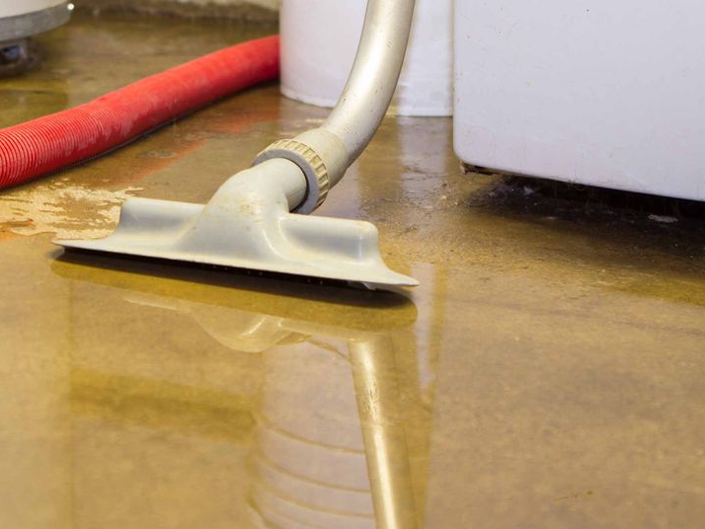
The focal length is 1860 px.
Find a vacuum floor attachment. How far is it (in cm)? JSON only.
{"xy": [248, 236], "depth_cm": 135.1}
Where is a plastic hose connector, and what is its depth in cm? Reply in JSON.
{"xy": [311, 163], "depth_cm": 142.1}
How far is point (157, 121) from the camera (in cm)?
183.1
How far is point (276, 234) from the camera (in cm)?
135.7
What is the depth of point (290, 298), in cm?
133.7
